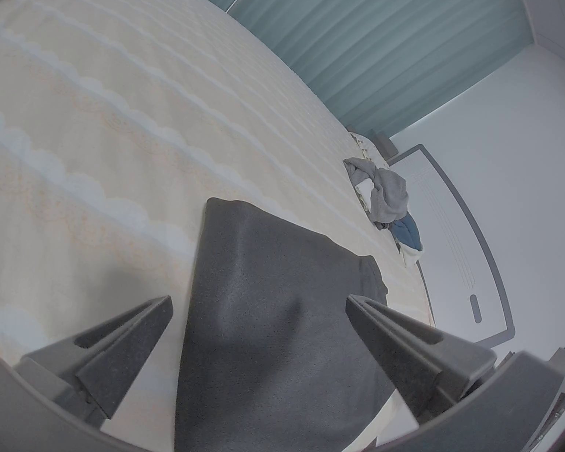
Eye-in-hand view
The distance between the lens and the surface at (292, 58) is one thousand thirty-two millimetres.
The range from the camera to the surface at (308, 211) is two hundred forty-seven millimetres.
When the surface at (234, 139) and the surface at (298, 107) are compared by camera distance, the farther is the surface at (298, 107).
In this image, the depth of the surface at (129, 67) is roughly one hundred seven millimetres.
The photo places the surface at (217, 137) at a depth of one hundred sixty-eight millimetres.
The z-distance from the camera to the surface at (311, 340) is one hundred forty-three millimetres.
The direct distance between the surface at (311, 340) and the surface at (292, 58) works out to one thousand five hundred thirty-two millimetres.
